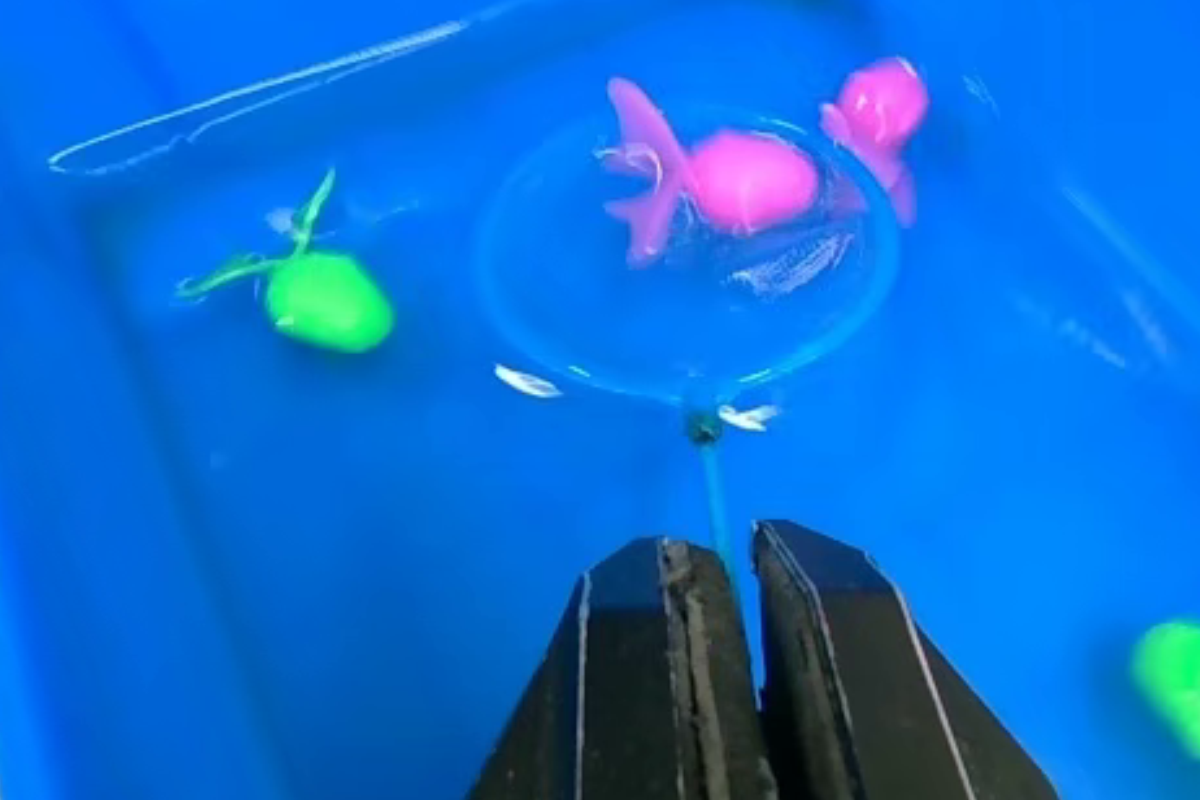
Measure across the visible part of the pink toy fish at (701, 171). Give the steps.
Real size ≈ 3.4 cm
Endpoints: (627, 171), (816, 171)
Size in the image = 816 - 627 = 189 px
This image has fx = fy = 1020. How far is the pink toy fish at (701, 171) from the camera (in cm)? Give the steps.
Distance from the camera = focal length × real size / size in the image = 1020 × 3.4 / 189 = 18.3 cm
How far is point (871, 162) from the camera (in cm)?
18.8
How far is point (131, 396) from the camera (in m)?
0.164
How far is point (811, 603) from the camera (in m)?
0.073
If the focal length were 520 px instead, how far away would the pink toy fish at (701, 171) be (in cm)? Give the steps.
Distance from the camera = focal length × real size / size in the image = 520 × 3.4 / 189 = 9.4 cm
